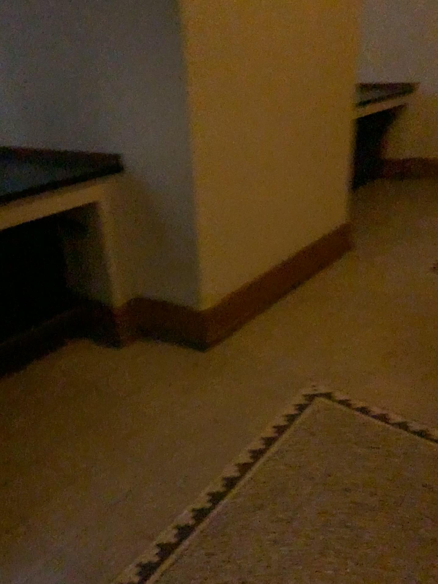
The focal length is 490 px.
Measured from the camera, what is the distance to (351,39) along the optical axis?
3.02 m

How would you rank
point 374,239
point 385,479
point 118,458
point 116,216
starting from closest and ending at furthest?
point 385,479, point 118,458, point 116,216, point 374,239

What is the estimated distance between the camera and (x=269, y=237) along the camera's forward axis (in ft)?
9.18

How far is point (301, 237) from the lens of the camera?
3.10 meters

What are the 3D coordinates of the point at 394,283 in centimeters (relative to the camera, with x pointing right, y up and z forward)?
(110, 2, 304)

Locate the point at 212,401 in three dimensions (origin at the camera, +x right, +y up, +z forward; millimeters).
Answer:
(-25, -501, 2109)

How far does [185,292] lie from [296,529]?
4.04 feet

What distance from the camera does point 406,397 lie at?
2.08 m

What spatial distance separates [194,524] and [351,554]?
0.49m

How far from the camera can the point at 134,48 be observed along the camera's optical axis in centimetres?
201

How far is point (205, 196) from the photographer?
2.25 m

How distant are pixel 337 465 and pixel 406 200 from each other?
11.7ft

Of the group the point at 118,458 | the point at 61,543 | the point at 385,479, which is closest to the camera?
the point at 61,543

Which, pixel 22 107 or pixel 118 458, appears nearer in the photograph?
pixel 118 458

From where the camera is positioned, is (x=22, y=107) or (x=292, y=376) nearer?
(x=292, y=376)

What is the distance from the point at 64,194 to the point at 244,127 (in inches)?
35.7

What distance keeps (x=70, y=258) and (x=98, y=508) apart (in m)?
1.29

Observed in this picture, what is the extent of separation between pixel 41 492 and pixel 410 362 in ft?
5.49

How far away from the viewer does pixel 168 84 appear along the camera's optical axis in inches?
78.9

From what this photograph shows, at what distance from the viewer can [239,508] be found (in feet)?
5.27

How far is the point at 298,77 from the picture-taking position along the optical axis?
8.68 ft

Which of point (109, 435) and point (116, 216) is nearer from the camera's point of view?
point (109, 435)

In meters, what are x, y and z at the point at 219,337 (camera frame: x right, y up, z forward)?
(0.01, -0.27, 2.54)
